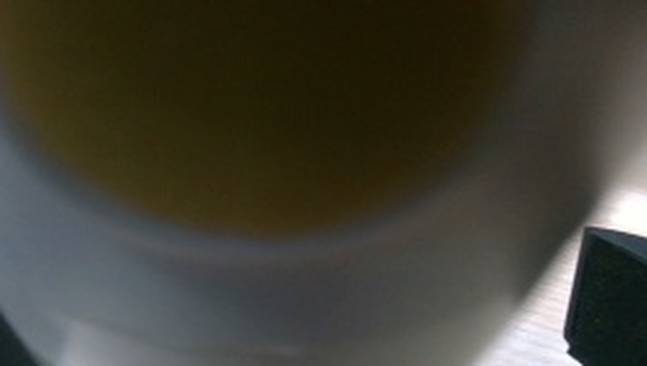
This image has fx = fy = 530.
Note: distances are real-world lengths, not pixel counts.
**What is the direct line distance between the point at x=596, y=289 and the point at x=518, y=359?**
44 mm

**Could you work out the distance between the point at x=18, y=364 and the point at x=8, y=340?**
5 mm

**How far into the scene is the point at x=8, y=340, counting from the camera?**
70 mm

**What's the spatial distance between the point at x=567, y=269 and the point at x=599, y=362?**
59 mm

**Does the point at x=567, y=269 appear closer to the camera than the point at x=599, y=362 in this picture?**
No

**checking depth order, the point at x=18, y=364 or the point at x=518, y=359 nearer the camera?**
The point at x=18, y=364

